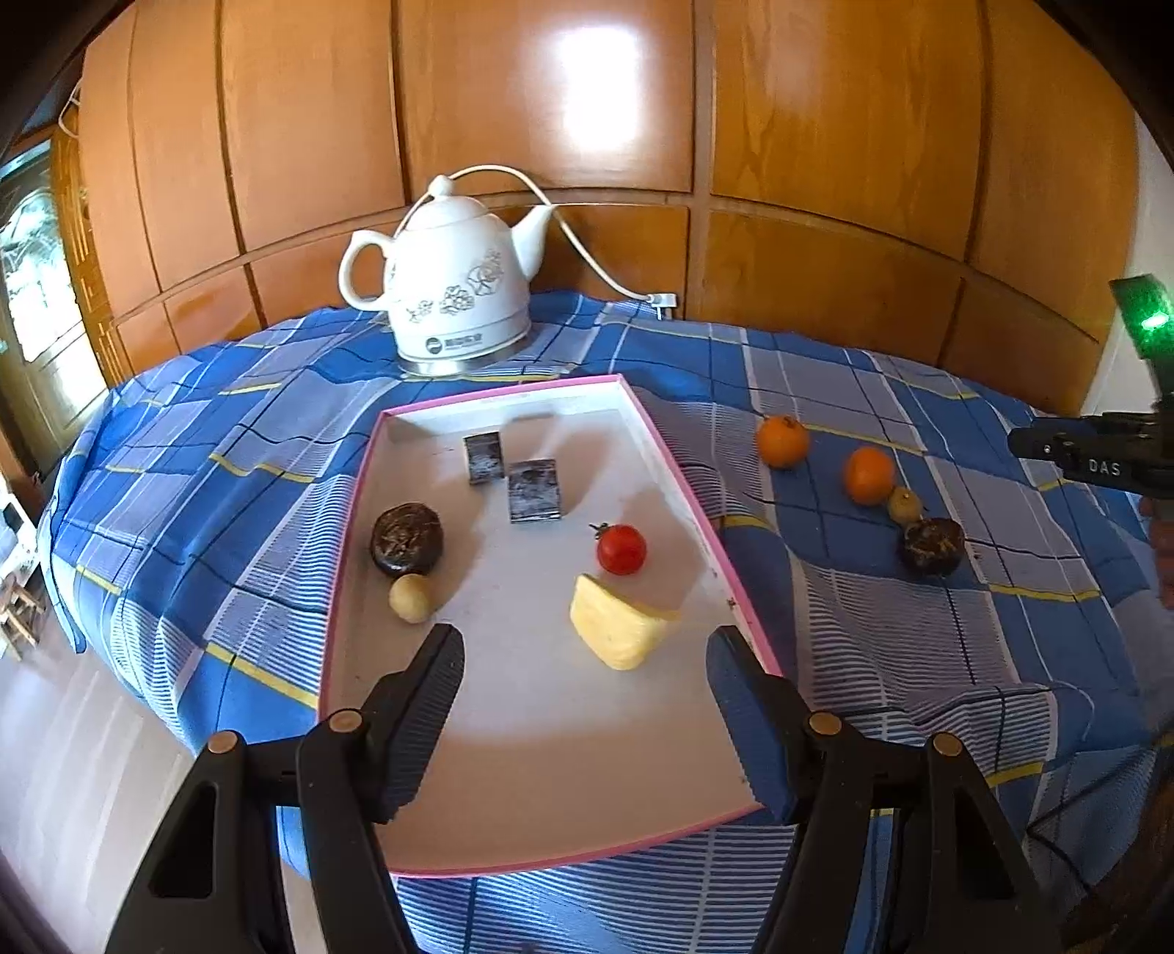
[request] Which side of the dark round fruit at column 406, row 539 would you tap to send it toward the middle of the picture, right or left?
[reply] left
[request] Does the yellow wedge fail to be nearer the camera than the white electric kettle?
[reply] no
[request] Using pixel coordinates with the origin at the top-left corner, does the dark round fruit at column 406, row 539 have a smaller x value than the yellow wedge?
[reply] yes
